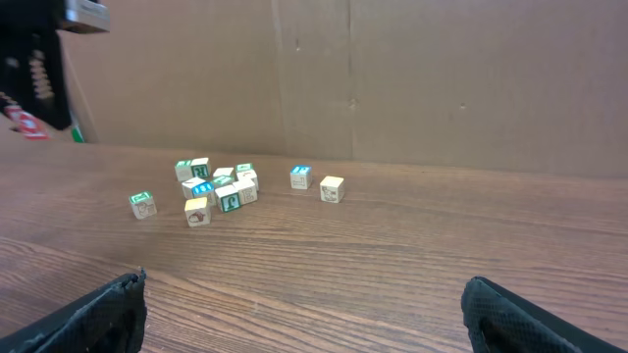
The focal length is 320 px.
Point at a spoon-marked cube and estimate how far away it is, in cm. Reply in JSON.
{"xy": [142, 202], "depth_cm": 49.3}
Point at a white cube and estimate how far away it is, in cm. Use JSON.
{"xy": [332, 184], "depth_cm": 49.2}
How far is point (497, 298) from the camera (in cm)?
7.9
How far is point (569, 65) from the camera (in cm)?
46.4
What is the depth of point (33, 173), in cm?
71.6
